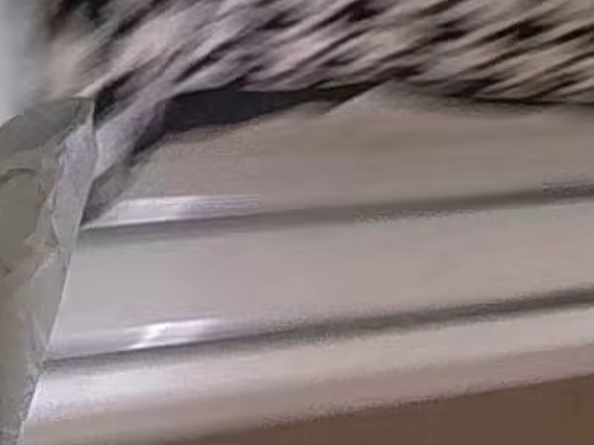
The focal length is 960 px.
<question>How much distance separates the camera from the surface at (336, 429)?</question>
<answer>16.3 inches</answer>
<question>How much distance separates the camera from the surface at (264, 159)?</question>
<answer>12.8 inches</answer>
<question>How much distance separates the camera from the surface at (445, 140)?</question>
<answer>13.5 inches</answer>
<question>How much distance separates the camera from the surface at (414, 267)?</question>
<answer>13.5 inches</answer>
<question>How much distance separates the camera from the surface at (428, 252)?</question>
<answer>13.6 inches</answer>
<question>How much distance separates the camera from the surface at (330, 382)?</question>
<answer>13.4 inches</answer>
